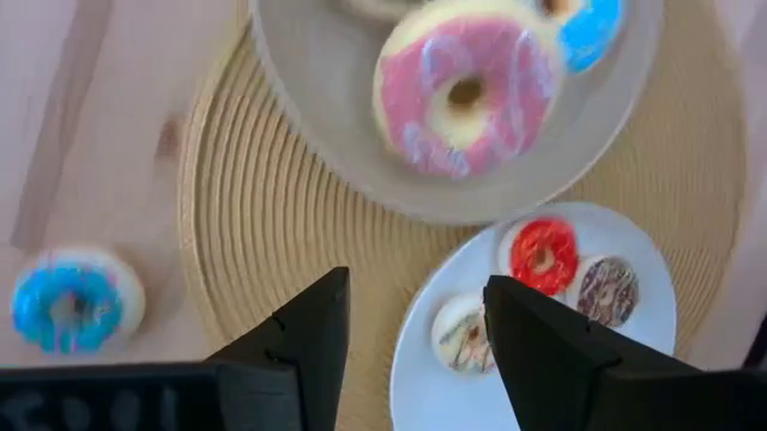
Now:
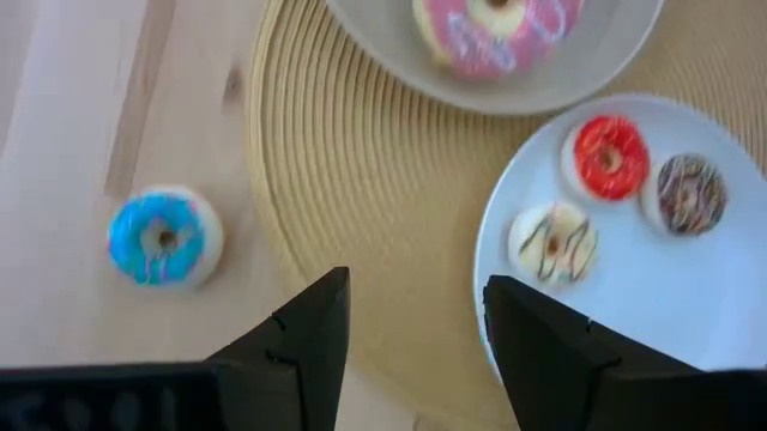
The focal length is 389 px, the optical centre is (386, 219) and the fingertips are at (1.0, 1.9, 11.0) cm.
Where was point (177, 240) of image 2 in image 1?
[91, 312]
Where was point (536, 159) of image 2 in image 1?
[473, 256]
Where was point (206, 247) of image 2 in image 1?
[125, 316]
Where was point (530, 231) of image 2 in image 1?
[453, 324]
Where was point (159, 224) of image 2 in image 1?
[71, 297]
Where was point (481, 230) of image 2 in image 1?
[408, 318]
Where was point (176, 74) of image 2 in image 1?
[101, 122]
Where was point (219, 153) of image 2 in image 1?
[146, 214]
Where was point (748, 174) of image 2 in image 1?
[660, 284]
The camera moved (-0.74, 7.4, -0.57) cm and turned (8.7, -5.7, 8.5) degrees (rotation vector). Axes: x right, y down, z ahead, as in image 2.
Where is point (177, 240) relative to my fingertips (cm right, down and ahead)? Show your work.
Same point in image 1: (91, 312)
Lens distortion: small
With the camera's turn undone = (91, 312) rotated by (-8.7, 5.7, -8.5) degrees = (154, 409)
Shift in y = 409 − 240 = 169 px
Pixels from centre = 409 − 219 = 190 px
Depth = (focal length × move down − pixels from centre × move ahead) ÷ shift = (389 × 7.4 − 190 × (-0.57)) ÷ 169 = (2878.6 − (-108.3)) ÷ 169 = 2986.9 ÷ 169 = 17.7 cm
Right of the camera = (x − centre x) × depth ÷ focal length = (177 − 386) × 17.7 ÷ 389 = -9.5 cm
Down from the camera = (y − centre y) × depth ÷ focal length = (240 − 219) × 17.7 ÷ 389 = 1.0 cm
Offset = (right, down, depth) − fingertips = (-9.5, 1.0, 17.7) − (1.0, 1.9, 11.0) = (-10.5, -0.9, 6.7) cm
Between the fingers? no
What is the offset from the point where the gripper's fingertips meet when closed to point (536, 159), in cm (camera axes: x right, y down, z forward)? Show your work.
Same point in image 1: (473, 256)
Lens distortion: small
With the camera's turn undone = (473, 256) rotated by (-8.7, 5.7, -8.5) degrees = (527, 302)
Shift in y = 302 − 159 = 143 px
Pixels from centre = 302 − 219 = 83 px
Depth = (focal length × move down − pixels from centre × move ahead) ÷ shift = (389 × 7.4 − 83 × (-0.57)) ÷ 143 = (2878.6 − (-47.31)) ÷ 143 = 2925.91 ÷ 143 = 20.5 cm
Right of the camera = (x − centre x) × depth ÷ focal length = (536 − 386) × 20.5 ÷ 389 = 7.9 cm
Down from the camera = (y − centre y) × depth ÷ focal length = (159 − 219) × 20.5 ÷ 389 = -3.2 cm
Offset = (right, down, depth) − fingertips = (7.9, -3.2, 20.5) − (1.0, 1.9, 11.0) = (6.9, -5.1, 9.5) cm
Between the fingers? no
